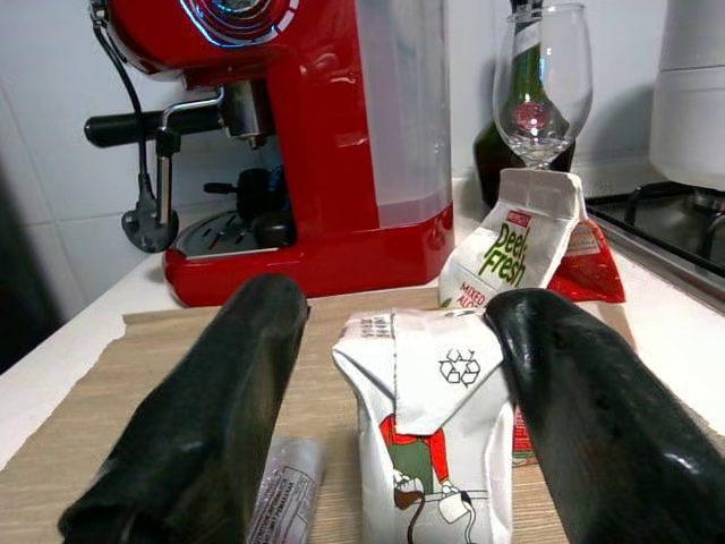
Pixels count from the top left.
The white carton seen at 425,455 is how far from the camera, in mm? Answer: It's roughly 89 mm from the lens.
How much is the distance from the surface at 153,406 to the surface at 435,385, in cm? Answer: About 5.1 cm apart.
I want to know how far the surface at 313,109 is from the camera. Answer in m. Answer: Its depth is about 0.324 m.
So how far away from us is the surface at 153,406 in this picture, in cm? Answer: Roughly 6.1 cm.
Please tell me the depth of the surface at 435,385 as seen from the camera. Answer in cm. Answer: Approximately 8.9 cm.
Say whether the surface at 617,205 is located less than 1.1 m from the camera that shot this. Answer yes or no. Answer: yes
